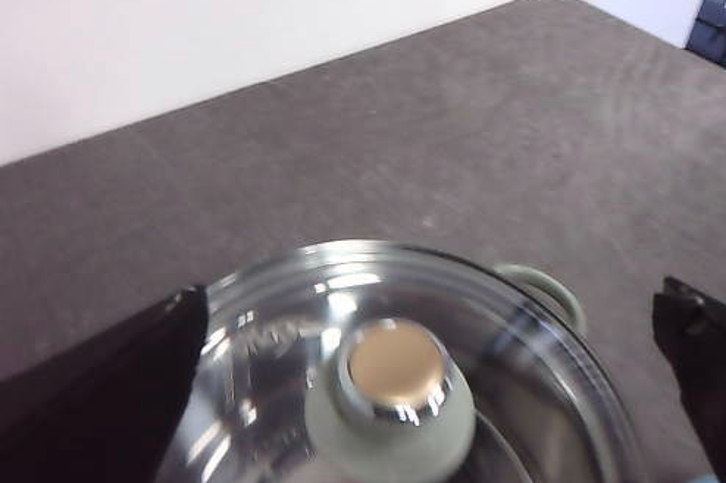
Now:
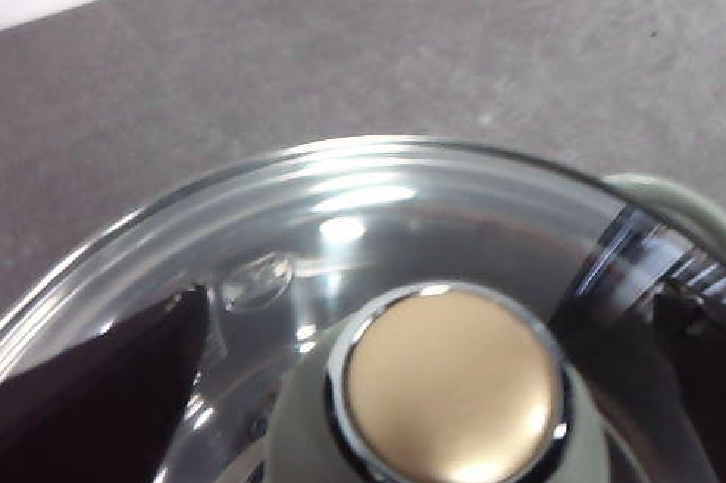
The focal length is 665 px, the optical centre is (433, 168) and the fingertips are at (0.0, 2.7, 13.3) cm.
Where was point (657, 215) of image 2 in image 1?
[525, 292]
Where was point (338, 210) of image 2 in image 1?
[332, 289]
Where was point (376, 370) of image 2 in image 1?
[363, 357]
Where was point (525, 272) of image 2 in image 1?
[446, 327]
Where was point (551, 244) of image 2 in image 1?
[464, 311]
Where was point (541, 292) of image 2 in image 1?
[462, 345]
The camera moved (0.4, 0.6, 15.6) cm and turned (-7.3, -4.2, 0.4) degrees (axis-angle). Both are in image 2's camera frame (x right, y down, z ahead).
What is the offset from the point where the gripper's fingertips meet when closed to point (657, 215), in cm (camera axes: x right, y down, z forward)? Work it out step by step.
In image 1: (525, 292)
Lens distortion: small
Without the rotation = (525, 292) rotated by (7.3, 4.2, -0.4) degrees = (574, 206)
Parallax in x = 574 - 657 = -83 px
Pixels from centre = 574 - 433 = 141 px
Depth = (focal length × move right - pixels from centre × move ahead) / parallax = (665 × 0.4 - 141 × 15.6) / (-83) = (266 - 2199.6) / (-83) = -1933.6 / (-83) = 23.3 cm
Right of the camera = (x - centre x) × depth / focal length = (657 - 433) × 23.3 / 665 = 7.8 cm
Down from the camera = (y - centre y) × depth / focal length = (215 - 168) × 23.3 / 665 = 1.6 cm
From the fingertips = (right, down, depth) - fingertips = (7.8, 1.6, 23.3) - (0.0, 2.7, 13.3) = (7.8, -1.1, 10.0) cm
Is that point where the fingertips would close? no
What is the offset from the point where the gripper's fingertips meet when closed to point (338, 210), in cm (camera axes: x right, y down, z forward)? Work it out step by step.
In image 1: (332, 289)
Lens distortion: small
Without the rotation = (332, 289) rotated by (7.3, 4.2, -0.4) degrees = (383, 203)
Parallax in x = 383 - 338 = 45 px
Pixels from centre = 383 - 433 = -50 px
Depth = (focal length × move right - pixels from centre × move ahead) / parallax = (665 × 0.4 - (-50) × 15.6) / 45 = (266 - (-780)) / 45 = 1046 / 45 = 23.2 cm
Right of the camera = (x - centre x) × depth / focal length = (338 - 433) × 23.2 / 665 = -3.3 cm
Down from the camera = (y - centre y) × depth / focal length = (210 - 168) × 23.2 / 665 = 1.5 cm
From the fingertips = (right, down, depth) - fingertips = (-3.3, 1.5, 23.2) - (0.0, 2.7, 13.3) = (-3.3, -1.2, 9.9) cm
Is that point where the fingertips would close? no
